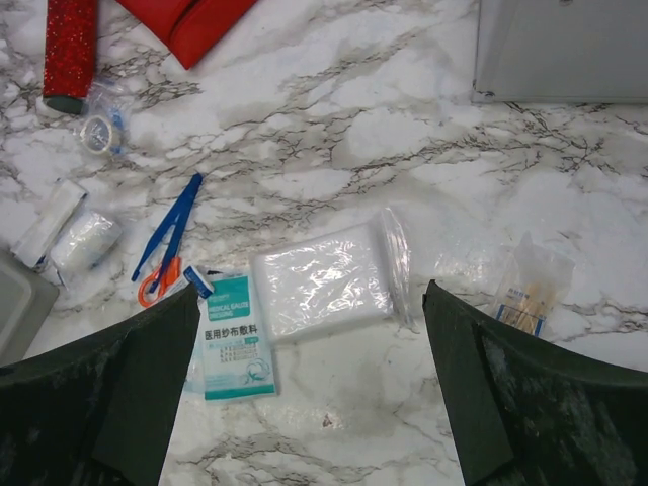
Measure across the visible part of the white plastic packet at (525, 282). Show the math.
Real span ≈ 4.2 cm
Edge pixels: (505, 272), (560, 300)
Span in the image = sqrt((560 - 505)^2 + (300 - 272)^2) = 62 px
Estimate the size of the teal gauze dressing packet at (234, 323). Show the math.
Real span ≈ 9.5 cm
Edge pixels: (231, 275), (240, 398)
Span in the image = sqrt((240 - 231)^2 + (398 - 275)^2) = 123 px
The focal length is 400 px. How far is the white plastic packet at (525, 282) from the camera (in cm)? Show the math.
Depth = focal length * real span / span in the image = 400 * 4.2 / 62 = 27.1 cm
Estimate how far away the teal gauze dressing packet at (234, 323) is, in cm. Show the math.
Depth = focal length * real span / span in the image = 400 * 9.5 / 123 = 30.9 cm
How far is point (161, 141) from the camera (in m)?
0.36
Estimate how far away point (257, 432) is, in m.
0.30
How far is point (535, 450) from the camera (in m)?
0.07
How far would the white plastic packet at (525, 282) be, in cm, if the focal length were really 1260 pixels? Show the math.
Depth = focal length * real span / span in the image = 1260 * 4.2 / 62 = 85.4 cm
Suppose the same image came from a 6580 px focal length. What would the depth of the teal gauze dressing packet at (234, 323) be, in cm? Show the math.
Depth = focal length * real span / span in the image = 6580 * 9.5 / 123 = 508.2 cm
